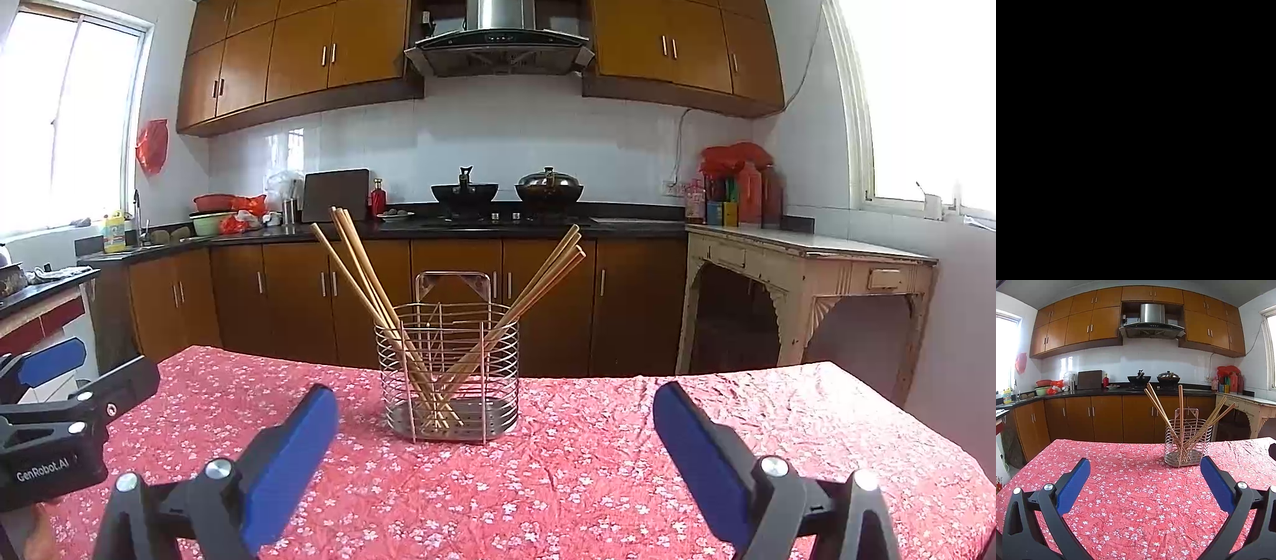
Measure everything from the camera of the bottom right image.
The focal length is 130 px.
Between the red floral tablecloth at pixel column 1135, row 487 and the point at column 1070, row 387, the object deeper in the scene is the point at column 1070, row 387.
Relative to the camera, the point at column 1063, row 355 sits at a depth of 188 centimetres.
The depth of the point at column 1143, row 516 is 21 centimetres.
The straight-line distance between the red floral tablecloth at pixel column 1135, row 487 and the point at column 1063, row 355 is 241 centimetres.
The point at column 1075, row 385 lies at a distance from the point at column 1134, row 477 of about 202 centimetres.
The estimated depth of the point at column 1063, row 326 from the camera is 139 centimetres.
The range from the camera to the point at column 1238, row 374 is 155 centimetres.
